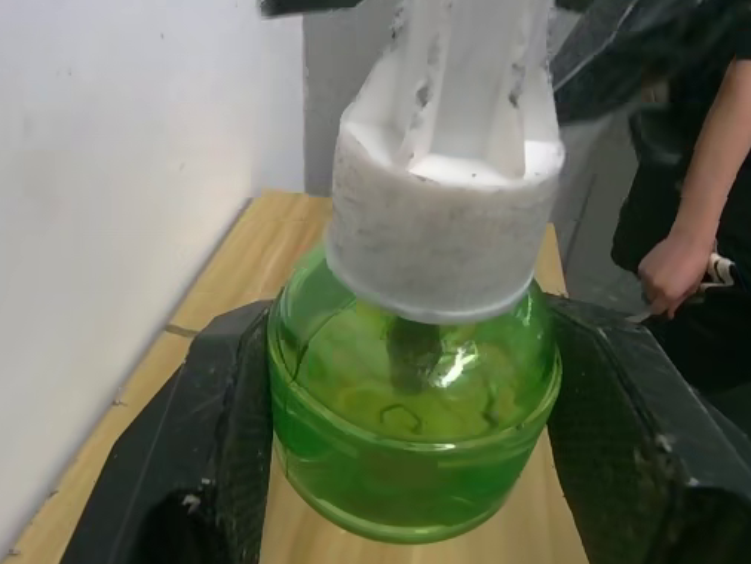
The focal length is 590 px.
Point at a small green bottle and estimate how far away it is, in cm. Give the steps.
Position in the image: (410, 423)
Edge pixels: (270, 380), (542, 427)
Size in pixels = √((542 − 270)² + (427 − 380)²) = 276 px
Physical size ≈ 3.6 cm
Distance from the camera = focal length × physical size / size in pixels = 590 × 3.6 / 276 = 7.7 cm
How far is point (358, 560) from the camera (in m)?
0.28
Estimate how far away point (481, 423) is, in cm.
7.2
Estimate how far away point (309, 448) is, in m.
0.08
